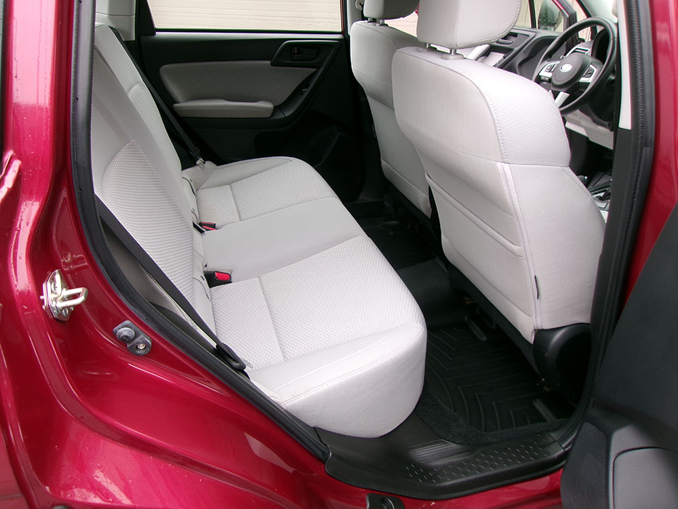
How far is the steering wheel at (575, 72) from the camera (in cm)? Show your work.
Opposite edges: (549, 92), (615, 25)
Real size ≈ 35.7 cm
Size in pixels = sqrt((615 - 549)^2 + (92 - 25)^2) = 94 px
Focal length ≈ 530 px
Depth = focal length * real size / size in pixels = 530 * 35.7 / 94 = 201.3 cm
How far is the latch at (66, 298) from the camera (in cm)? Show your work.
Opposite edges: (48, 276), (83, 302)
Real size ≈ 5.5 cm
Size in pixels = sqrt((83 - 48)^2 + (302 - 276)^2) = 44 px
Depth = focal length * real size / size in pixels = 530 * 5.5 / 44 = 66.2 cm
